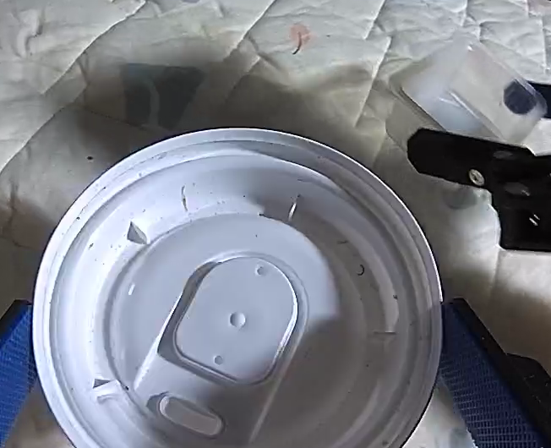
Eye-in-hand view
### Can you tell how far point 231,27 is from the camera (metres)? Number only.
0.28

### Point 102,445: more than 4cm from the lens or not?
yes

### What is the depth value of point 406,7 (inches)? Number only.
13

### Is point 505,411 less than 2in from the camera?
no

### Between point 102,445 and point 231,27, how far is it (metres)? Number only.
0.24

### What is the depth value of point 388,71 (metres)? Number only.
0.30

